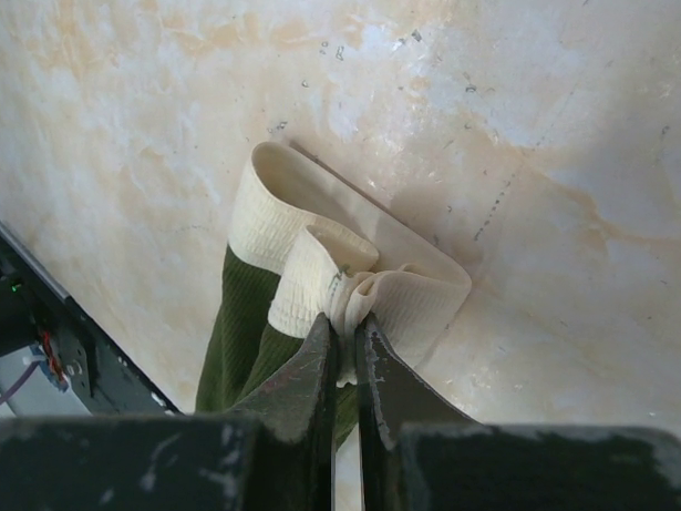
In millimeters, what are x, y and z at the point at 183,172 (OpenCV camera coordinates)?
(-75, -40, 233)

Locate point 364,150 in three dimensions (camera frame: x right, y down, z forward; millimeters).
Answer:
(8, -35, 159)

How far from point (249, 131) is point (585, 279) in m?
0.134

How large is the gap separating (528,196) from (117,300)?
0.981ft

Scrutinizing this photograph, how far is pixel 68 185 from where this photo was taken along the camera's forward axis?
0.328m

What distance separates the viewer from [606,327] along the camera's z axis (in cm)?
12.6

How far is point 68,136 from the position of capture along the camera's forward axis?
0.990ft

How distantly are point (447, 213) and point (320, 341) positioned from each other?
0.197 ft

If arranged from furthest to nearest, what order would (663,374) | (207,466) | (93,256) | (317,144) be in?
(93,256) > (317,144) > (663,374) > (207,466)

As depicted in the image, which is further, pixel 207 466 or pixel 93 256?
pixel 93 256

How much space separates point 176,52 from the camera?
0.206 meters

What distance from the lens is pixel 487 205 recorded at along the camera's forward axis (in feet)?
0.450

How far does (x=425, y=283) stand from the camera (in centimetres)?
14.0

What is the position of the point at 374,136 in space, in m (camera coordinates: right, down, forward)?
(0.011, -0.038, 0.155)

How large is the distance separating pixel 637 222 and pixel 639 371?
0.042 meters

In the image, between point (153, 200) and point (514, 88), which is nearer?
point (514, 88)

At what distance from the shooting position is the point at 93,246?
0.334m

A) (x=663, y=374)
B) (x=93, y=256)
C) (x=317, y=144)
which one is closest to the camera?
(x=663, y=374)

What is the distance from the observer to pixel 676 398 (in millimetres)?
120

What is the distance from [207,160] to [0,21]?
20.6 cm

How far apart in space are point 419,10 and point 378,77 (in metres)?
0.023

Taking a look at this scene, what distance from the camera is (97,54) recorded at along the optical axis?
24.7 cm

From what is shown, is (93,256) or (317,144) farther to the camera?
(93,256)
